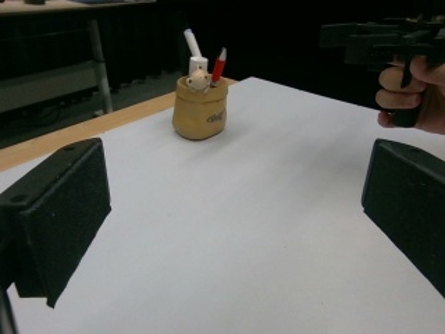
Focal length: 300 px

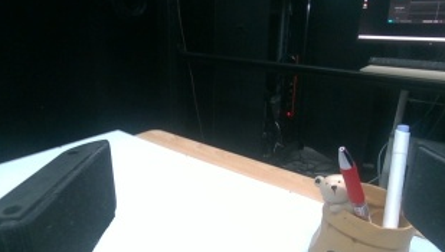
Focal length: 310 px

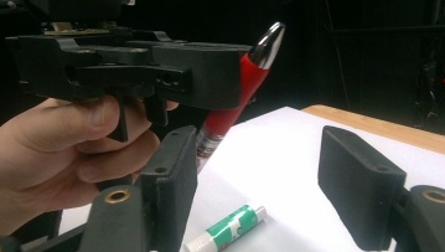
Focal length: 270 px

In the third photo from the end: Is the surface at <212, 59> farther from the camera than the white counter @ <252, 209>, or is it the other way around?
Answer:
surface at <212, 59>
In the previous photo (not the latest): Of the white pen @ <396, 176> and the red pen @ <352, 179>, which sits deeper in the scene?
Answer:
white pen
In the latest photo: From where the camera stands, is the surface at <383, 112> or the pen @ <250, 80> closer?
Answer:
pen @ <250, 80>
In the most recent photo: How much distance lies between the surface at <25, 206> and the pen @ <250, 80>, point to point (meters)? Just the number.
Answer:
0.177
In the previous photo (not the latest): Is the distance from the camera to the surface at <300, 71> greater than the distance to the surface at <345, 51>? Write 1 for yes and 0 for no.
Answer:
0
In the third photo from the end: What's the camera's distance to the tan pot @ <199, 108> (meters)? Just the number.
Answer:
0.422
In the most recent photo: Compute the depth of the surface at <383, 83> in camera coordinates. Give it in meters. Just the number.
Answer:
1.307
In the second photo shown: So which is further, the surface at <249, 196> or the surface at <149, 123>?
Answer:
surface at <149, 123>
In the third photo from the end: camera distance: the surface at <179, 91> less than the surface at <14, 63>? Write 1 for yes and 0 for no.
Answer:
1
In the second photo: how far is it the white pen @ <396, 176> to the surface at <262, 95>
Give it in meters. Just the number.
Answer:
1.336
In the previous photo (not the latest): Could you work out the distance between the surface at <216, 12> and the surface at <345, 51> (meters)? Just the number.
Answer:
0.846
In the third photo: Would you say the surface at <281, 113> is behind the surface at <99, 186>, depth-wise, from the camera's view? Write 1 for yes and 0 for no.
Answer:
1
